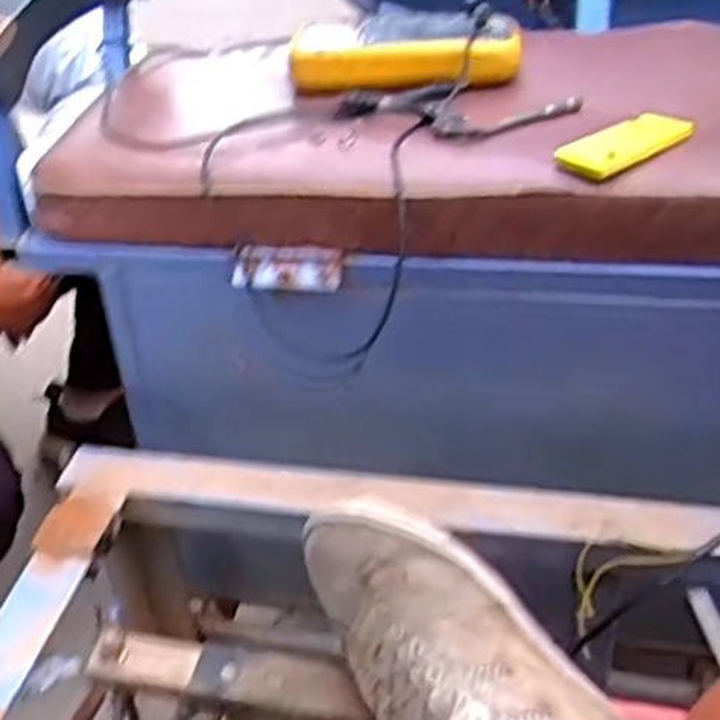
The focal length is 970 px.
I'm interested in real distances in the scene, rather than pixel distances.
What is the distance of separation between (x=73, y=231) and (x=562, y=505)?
38.0 cm

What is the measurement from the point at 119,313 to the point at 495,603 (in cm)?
34.0

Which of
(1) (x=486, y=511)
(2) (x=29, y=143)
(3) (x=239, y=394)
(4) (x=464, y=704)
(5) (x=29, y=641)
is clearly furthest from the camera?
(2) (x=29, y=143)

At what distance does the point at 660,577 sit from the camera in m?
0.606

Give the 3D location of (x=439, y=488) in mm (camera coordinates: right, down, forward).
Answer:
(52, 84, 656)

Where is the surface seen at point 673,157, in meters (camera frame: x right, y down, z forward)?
(0.190, -0.124, 0.592)

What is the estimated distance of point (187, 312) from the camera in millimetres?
670

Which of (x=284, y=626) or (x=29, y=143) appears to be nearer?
(x=284, y=626)

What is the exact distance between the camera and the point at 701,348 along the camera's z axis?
0.628 meters

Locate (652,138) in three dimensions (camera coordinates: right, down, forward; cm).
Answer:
(18.0, -13.7, 59.8)

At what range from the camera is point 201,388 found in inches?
28.37

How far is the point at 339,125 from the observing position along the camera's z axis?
26.38 inches

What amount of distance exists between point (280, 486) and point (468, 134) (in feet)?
0.882

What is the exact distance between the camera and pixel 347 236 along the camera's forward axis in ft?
2.054

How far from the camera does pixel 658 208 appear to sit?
1.897 ft

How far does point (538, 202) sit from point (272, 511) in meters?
0.266

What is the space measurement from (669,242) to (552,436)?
0.160 meters

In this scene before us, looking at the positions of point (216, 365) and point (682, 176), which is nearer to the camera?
point (682, 176)

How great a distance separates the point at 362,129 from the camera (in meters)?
0.660

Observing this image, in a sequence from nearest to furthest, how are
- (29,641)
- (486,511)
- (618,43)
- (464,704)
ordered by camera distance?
1. (464,704)
2. (29,641)
3. (486,511)
4. (618,43)

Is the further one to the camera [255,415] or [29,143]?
[29,143]

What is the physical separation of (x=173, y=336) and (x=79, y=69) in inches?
16.76

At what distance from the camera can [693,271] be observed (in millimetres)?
598
